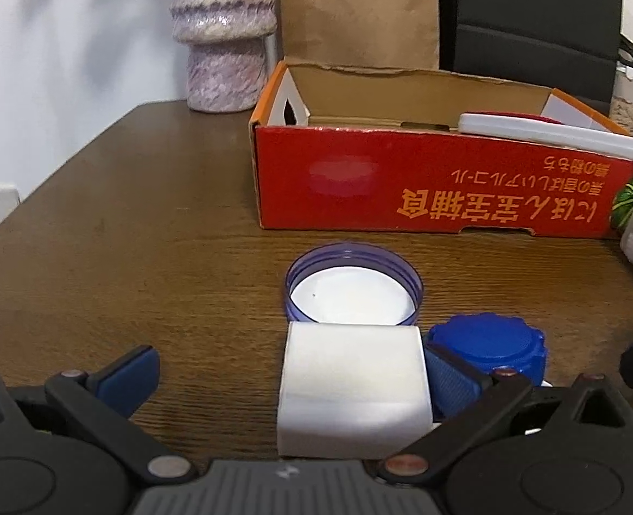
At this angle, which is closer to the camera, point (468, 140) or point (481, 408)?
point (481, 408)

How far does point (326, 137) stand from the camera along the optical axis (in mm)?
215

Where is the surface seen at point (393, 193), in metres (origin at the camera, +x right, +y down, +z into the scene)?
(0.046, -0.038, 0.237)

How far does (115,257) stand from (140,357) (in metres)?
0.136

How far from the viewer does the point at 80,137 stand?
597mm

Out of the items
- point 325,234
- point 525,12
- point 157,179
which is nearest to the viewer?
point 325,234

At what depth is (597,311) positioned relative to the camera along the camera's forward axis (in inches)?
7.82

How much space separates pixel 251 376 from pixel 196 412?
0.029 metres

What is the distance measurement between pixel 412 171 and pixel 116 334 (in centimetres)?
18.4

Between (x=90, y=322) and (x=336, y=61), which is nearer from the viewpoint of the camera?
(x=90, y=322)

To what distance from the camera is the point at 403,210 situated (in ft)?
0.806

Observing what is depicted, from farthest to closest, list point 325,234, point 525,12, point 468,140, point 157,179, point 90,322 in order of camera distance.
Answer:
1. point 525,12
2. point 157,179
3. point 325,234
4. point 468,140
5. point 90,322

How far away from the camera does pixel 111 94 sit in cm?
55.5

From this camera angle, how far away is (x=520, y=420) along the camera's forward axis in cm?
8.4

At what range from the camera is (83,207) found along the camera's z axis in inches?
11.11

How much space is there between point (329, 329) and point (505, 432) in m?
0.082

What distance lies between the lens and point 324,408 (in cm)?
12.3

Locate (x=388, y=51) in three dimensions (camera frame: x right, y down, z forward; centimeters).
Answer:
(9.2, -25.2, 44.9)

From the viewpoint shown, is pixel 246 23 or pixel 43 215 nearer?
pixel 43 215

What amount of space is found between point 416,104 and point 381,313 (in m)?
0.309

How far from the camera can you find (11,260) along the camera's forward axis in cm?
22.4

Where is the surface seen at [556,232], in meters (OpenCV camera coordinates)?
(0.173, -0.017, 0.255)

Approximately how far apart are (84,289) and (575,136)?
1.182 feet
